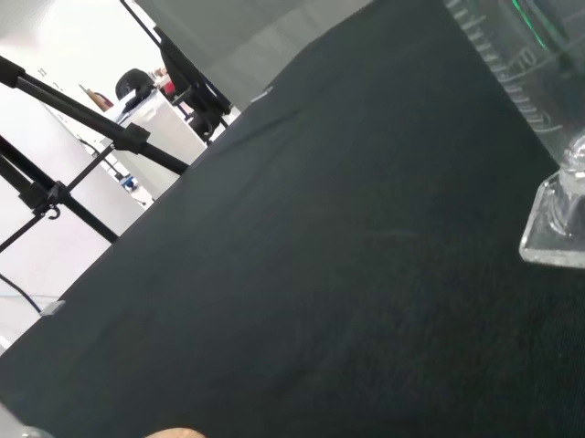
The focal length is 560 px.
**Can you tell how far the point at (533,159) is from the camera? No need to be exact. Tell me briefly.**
That's 23 cm.

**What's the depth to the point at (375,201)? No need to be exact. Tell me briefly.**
30 cm from the camera.

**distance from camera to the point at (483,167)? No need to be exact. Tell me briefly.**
About 25 cm.

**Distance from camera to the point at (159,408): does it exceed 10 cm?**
yes

